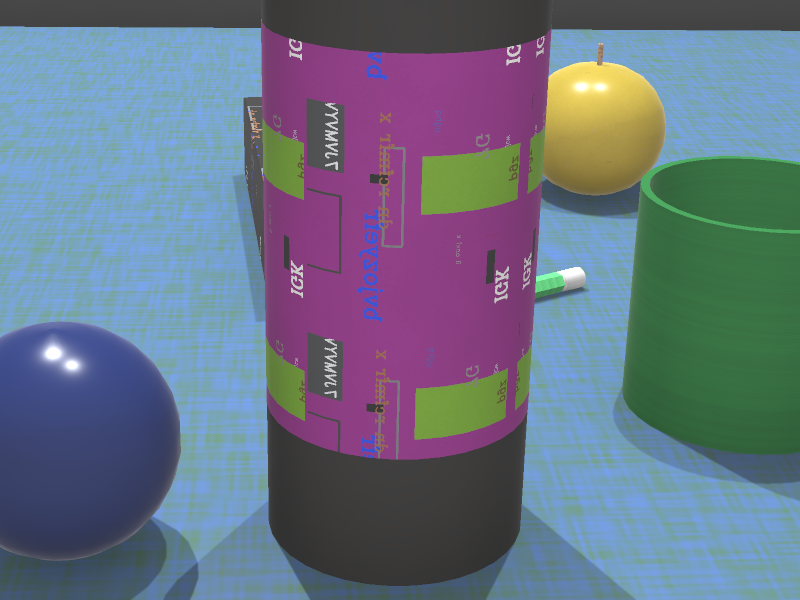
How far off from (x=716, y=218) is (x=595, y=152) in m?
0.166

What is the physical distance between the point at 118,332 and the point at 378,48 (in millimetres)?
247

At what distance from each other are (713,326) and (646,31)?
649mm

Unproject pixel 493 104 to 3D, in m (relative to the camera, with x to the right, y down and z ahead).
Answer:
(0.023, -0.048, 0.362)

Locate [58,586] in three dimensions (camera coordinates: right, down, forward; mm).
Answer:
(-94, 79, 404)

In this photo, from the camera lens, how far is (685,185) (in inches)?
20.60

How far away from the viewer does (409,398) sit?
0.386 meters

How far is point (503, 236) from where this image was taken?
37.9cm

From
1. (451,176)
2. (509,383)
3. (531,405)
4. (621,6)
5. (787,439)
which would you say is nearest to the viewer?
(451,176)

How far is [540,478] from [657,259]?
8.2 centimetres

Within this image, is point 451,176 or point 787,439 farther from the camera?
point 787,439

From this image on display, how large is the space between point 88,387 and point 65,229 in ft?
0.963

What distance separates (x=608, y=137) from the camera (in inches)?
27.15

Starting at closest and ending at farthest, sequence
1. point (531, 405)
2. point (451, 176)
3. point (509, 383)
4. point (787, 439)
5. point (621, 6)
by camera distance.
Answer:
point (451, 176)
point (509, 383)
point (787, 439)
point (531, 405)
point (621, 6)

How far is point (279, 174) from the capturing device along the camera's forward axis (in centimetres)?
38.0

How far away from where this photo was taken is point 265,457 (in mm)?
474

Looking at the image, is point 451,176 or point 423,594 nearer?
point 451,176

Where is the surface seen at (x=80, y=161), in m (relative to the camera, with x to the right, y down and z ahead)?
(-0.166, -0.072, 0.760)

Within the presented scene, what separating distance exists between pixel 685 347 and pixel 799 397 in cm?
4.0

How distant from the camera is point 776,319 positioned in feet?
1.524

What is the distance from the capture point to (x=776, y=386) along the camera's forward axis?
1.553 feet

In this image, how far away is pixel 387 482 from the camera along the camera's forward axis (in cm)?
39.5
